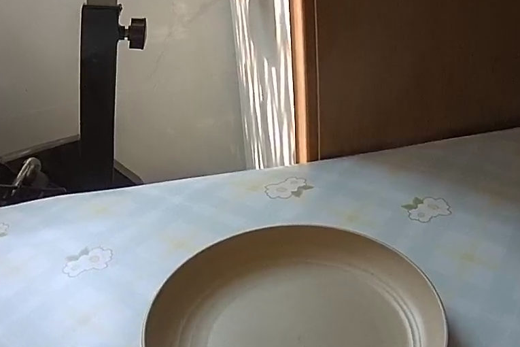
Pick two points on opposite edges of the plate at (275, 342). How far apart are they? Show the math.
Physical size ≈ 18.9 cm
Edge pixels: (143, 340), (446, 340)
Apparent size = 446 - 143 = 303 px
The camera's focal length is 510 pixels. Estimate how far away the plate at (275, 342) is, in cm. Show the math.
Depth = focal length * physical size / apparent size = 510 * 18.9 / 303 = 31.8 cm
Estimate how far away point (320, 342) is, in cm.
32.8
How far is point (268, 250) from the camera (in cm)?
38.8
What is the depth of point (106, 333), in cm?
35.7
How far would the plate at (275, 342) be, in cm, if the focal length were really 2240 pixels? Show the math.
Depth = focal length * physical size / apparent size = 2240 * 18.9 / 303 = 139.7 cm
